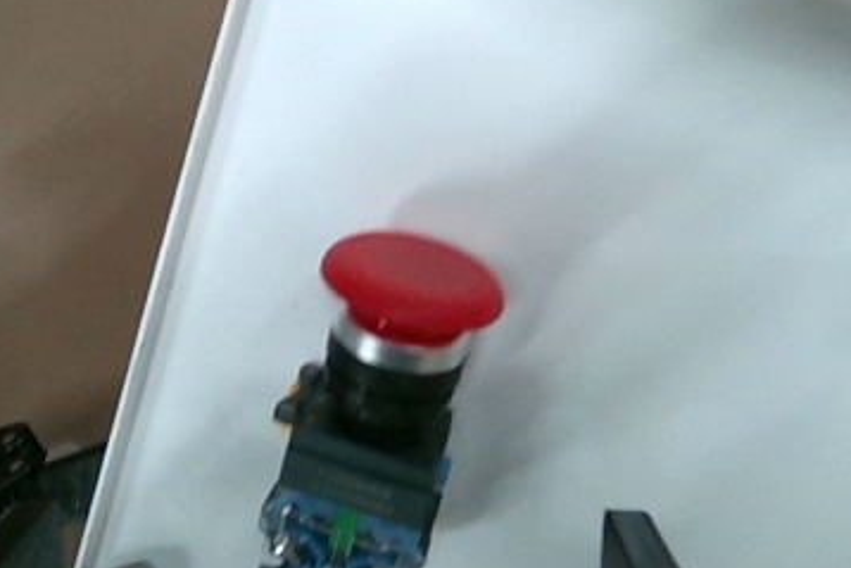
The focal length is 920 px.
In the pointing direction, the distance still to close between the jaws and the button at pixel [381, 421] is 41 mm.
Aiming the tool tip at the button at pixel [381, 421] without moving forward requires 7 mm right and 6 mm up.
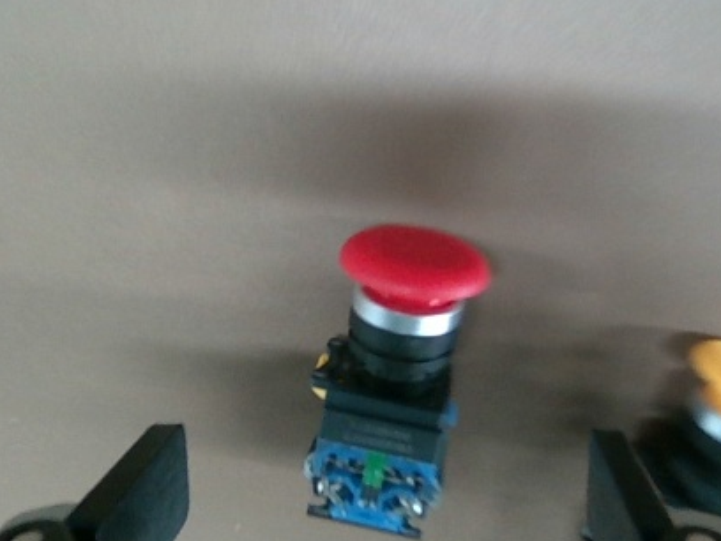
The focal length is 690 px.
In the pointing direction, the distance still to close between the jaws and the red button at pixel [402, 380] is 16 mm.
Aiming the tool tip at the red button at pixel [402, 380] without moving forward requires 1 mm right and 10 mm up.
